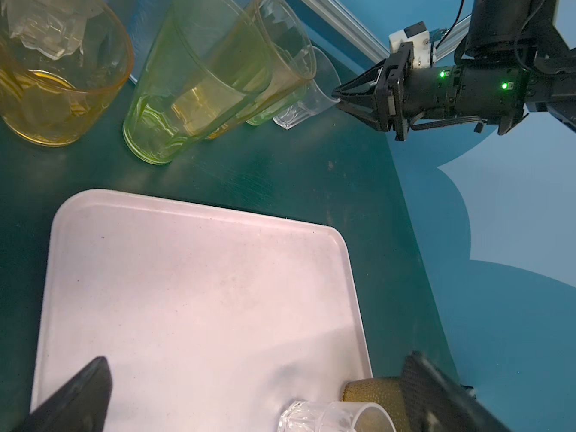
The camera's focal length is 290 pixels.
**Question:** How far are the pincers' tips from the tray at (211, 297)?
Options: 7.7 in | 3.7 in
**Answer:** 7.7 in

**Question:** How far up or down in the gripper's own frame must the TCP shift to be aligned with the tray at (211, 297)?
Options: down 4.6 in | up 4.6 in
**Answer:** down 4.6 in

